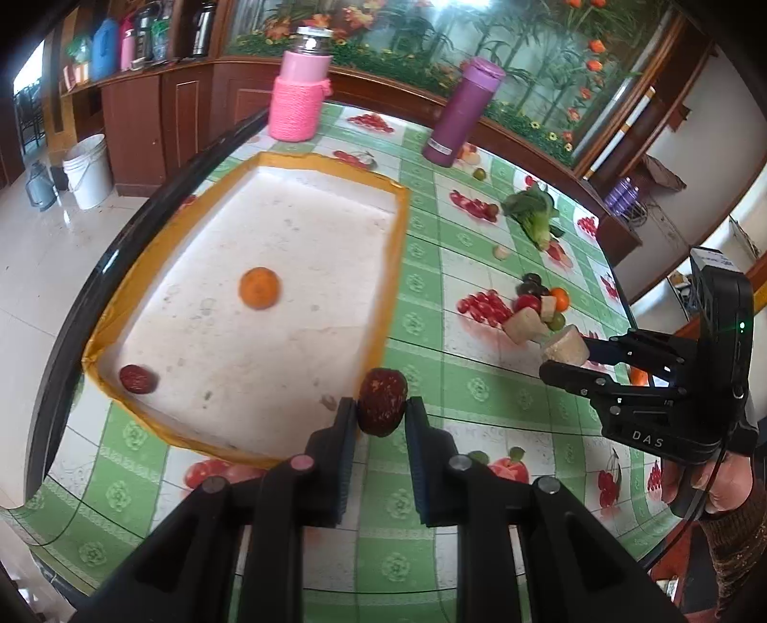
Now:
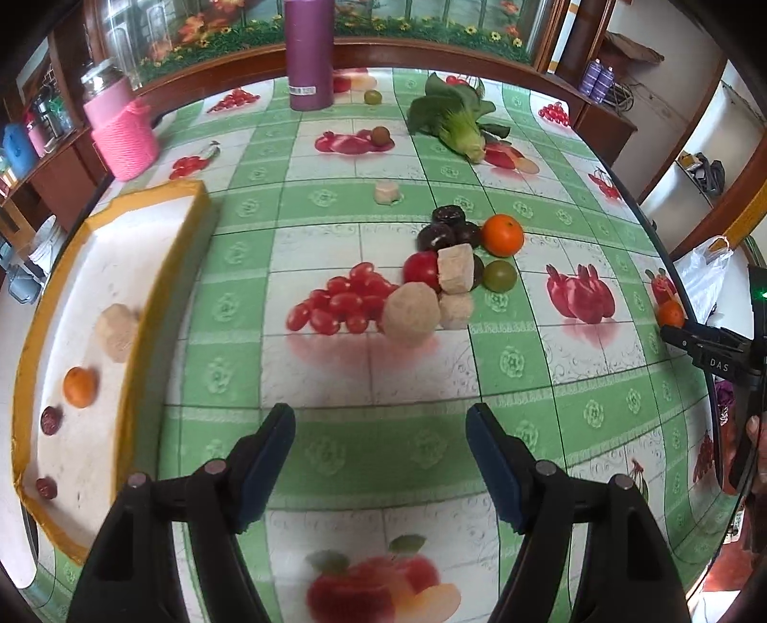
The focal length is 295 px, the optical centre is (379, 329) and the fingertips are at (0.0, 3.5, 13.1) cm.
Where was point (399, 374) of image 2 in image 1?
[512, 356]
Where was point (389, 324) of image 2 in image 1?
[517, 327]
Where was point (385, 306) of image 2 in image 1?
[512, 317]
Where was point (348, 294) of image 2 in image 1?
[487, 304]
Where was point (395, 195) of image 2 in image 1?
[506, 256]
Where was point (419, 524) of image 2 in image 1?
[521, 441]
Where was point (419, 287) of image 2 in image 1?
[533, 311]
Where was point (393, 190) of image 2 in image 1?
[507, 253]
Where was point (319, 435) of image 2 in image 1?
[475, 376]
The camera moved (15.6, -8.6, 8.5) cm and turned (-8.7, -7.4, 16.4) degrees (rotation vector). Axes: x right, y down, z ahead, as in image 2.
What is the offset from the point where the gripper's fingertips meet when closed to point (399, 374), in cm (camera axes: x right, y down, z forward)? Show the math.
In image 1: (512, 356)
Lens distortion: too large to triangulate
Depth: about 17.5 cm
Right of the camera = (x - centre x) * depth / focal length = (399 - 379) * 17.5 / 295 = 1.2 cm
Down from the camera = (y - centre y) * depth / focal length = (374 - 329) * 17.5 / 295 = 2.7 cm
Offset = (right, down, depth) - fingertips = (1.2, 2.7, 17.5) - (0.0, 3.5, 13.1) = (1.2, -0.8, 4.4) cm
Would the fingertips close on that exact spot? no
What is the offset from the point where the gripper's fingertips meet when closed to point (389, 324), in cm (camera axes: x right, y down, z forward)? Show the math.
In image 1: (517, 327)
Lens distortion: too large to triangulate
Depth: about 16.4 cm
Right of the camera = (x - centre x) * depth / focal length = (389 - 379) * 16.4 / 295 = 0.6 cm
Down from the camera = (y - centre y) * depth / focal length = (324 - 329) * 16.4 / 295 = -0.3 cm
Offset = (right, down, depth) - fingertips = (0.6, -0.3, 16.4) - (0.0, 3.5, 13.1) = (0.6, -3.8, 3.3) cm
Would the fingertips close on that exact spot? no
